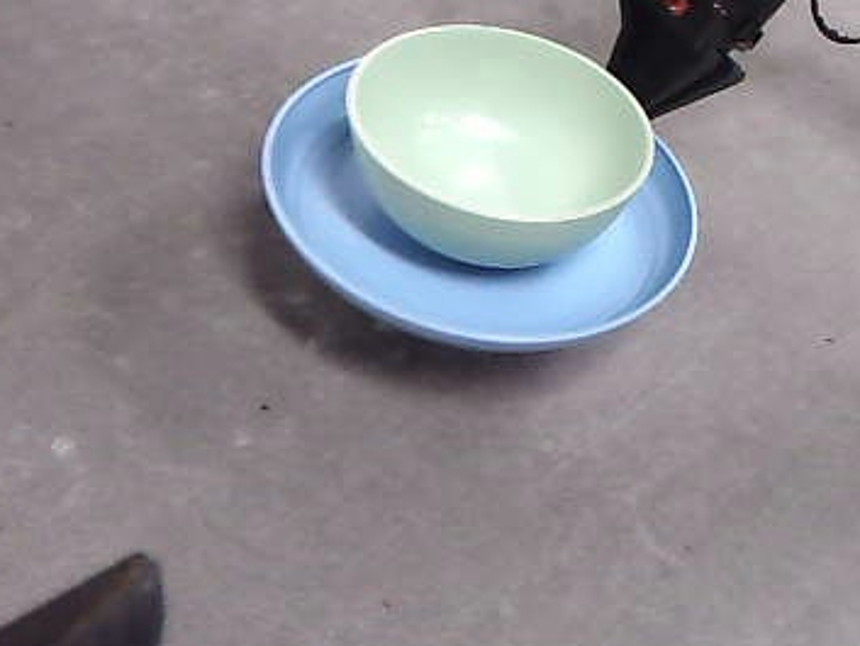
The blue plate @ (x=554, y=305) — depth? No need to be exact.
21 in
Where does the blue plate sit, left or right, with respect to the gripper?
Left
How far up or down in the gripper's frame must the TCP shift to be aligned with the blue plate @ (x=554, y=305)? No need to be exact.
Down by 4 in
